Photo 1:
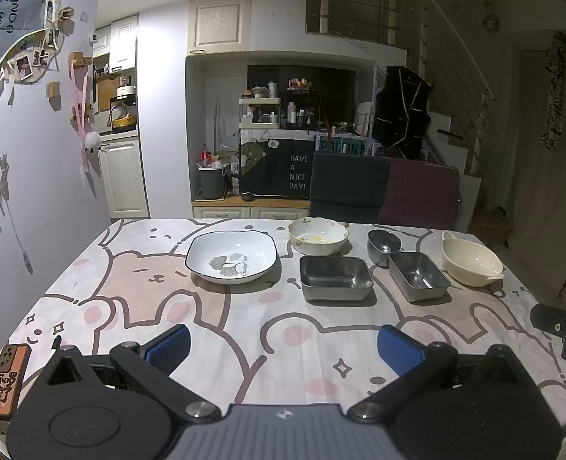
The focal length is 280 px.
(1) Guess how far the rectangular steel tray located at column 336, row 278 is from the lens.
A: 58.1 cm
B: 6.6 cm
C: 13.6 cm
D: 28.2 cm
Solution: A
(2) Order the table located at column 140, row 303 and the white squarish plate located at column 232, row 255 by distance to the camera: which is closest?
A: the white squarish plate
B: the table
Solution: B
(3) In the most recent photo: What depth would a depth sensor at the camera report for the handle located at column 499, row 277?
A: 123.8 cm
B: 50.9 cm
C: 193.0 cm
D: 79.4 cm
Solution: B
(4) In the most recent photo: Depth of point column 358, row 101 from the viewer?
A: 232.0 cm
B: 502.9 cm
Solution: A
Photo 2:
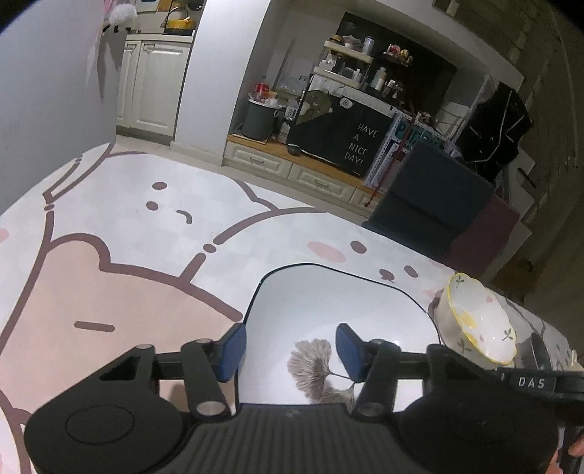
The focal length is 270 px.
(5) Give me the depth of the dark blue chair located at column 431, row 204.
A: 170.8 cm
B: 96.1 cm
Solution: B
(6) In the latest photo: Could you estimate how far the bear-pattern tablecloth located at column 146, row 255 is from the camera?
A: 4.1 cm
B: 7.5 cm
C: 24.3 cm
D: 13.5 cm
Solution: C
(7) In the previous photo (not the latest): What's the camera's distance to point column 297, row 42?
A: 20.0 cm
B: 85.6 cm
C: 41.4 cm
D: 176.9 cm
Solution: D
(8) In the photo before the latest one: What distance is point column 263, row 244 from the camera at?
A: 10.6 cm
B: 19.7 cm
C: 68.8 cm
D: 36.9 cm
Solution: C
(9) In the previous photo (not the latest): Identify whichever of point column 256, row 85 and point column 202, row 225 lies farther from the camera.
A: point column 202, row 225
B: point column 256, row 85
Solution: B
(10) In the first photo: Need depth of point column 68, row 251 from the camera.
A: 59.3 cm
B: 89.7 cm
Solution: B
